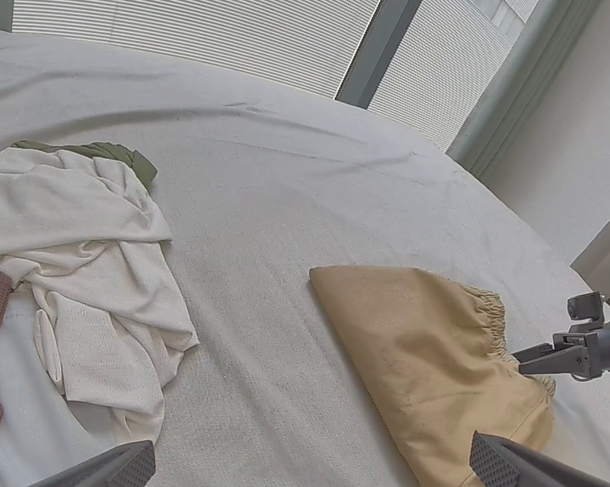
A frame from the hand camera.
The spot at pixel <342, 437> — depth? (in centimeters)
23.4
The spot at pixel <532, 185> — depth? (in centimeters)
174.1
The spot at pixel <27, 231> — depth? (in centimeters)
20.4
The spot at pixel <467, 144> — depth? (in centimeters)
169.5
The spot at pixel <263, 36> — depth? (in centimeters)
116.9
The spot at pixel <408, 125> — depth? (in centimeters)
160.6
